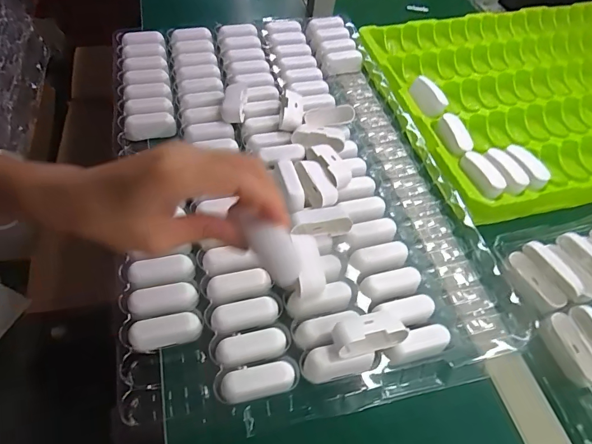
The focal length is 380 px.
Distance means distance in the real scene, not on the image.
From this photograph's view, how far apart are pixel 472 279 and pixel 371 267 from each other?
0.12 meters

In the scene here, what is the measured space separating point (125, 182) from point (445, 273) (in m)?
0.34

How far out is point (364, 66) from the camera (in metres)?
0.60

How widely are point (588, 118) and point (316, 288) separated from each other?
532 millimetres

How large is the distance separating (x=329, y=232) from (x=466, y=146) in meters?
0.23

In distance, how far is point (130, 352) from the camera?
32.3cm

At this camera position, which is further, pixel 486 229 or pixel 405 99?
pixel 405 99

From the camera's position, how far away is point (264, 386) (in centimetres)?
31.8

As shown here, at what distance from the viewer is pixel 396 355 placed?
34.5 cm

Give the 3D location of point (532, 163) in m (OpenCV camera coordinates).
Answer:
(0.289, -0.071, 0.484)

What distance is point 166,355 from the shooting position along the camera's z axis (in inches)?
13.62

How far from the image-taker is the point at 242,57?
568 millimetres

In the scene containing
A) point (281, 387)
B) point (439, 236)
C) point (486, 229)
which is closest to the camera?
point (281, 387)

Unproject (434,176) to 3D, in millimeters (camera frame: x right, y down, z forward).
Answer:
(168, -56, 477)

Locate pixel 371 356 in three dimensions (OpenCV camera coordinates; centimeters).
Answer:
(6.6, 12.0, 34.2)

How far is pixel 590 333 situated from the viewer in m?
0.38

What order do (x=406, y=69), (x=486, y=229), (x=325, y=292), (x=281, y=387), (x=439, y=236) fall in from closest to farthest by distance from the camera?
(x=281, y=387), (x=325, y=292), (x=439, y=236), (x=486, y=229), (x=406, y=69)

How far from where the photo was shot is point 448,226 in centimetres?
45.4

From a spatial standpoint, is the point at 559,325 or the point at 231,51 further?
the point at 231,51

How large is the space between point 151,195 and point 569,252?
43.5 cm

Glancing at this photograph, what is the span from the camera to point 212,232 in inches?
9.57

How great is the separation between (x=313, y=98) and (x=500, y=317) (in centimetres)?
35.0

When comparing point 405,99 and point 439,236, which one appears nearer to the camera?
point 439,236
